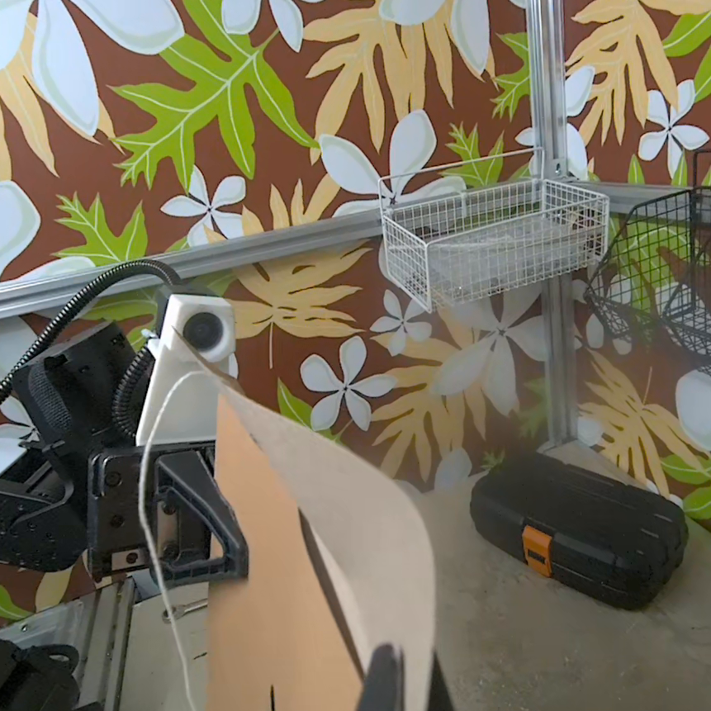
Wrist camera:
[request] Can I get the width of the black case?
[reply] The black case: about 142 mm.
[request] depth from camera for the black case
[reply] 645 mm or so.
